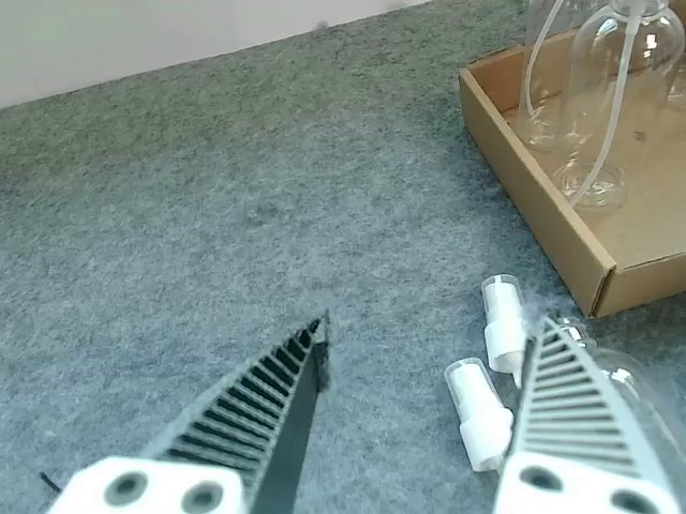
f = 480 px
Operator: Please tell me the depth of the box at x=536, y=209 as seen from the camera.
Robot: 23.4cm
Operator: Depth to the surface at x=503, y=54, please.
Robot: 27.7cm
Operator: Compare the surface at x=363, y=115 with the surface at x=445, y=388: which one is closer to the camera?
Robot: the surface at x=445, y=388
